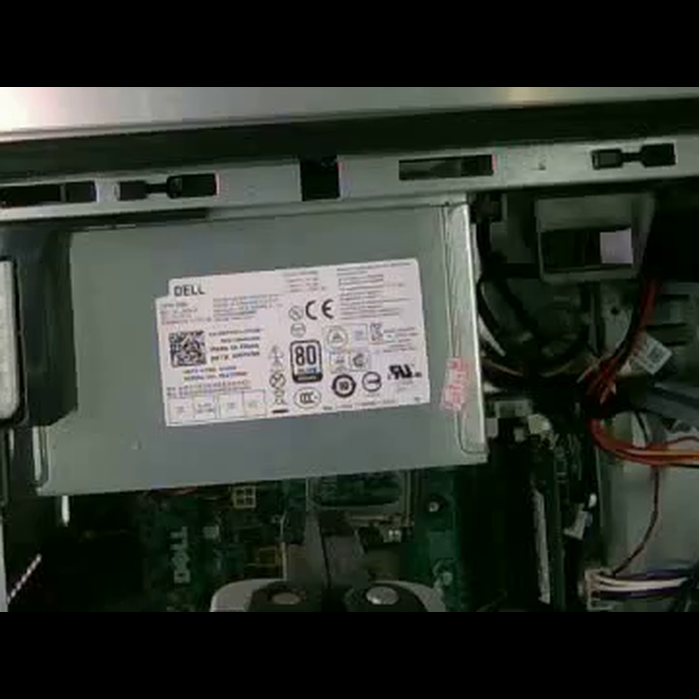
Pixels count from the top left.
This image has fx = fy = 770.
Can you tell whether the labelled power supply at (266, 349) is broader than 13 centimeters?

Nope

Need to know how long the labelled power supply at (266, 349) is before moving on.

~11.7 centimeters

